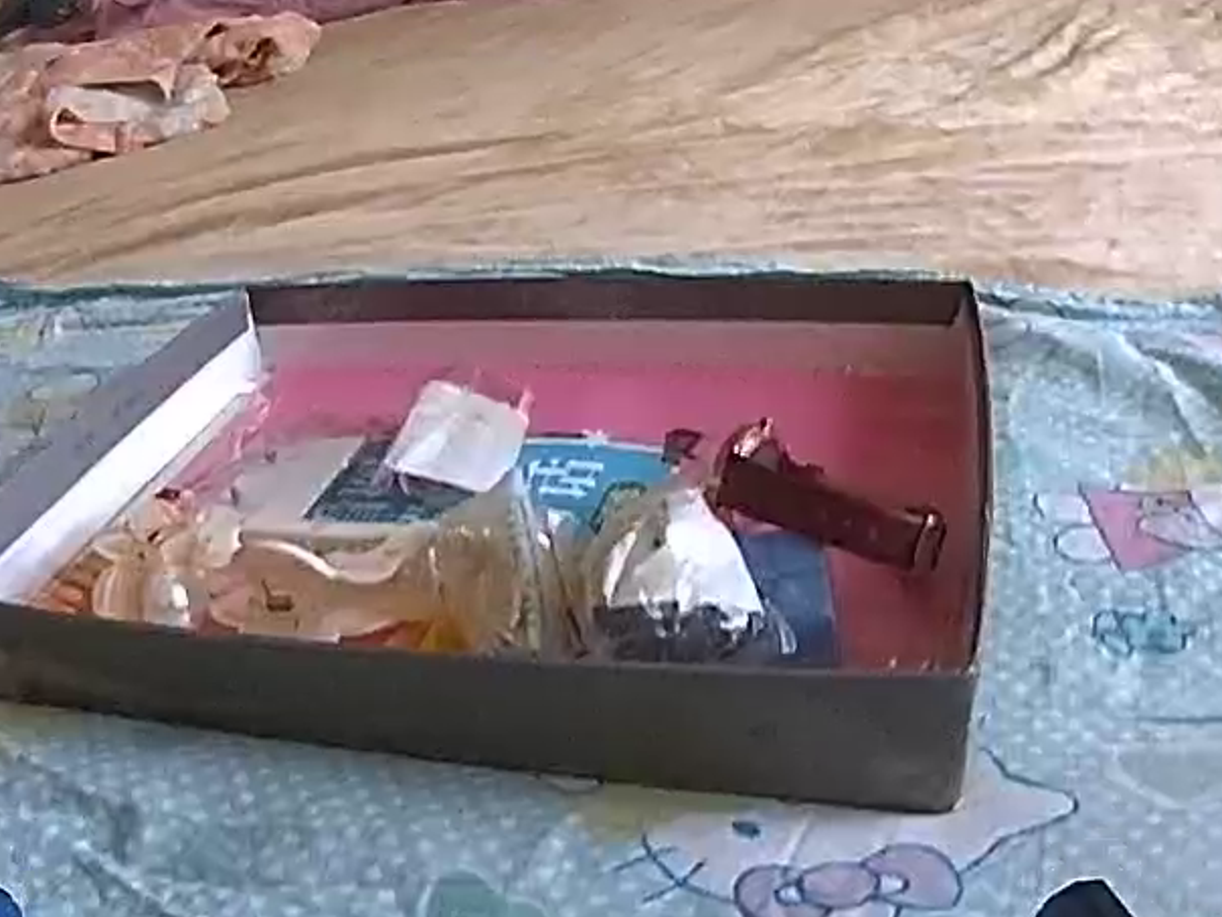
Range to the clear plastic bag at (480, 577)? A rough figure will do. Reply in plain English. Looks like 0.32 m.
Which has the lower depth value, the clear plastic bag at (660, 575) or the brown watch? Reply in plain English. I'd say the clear plastic bag.
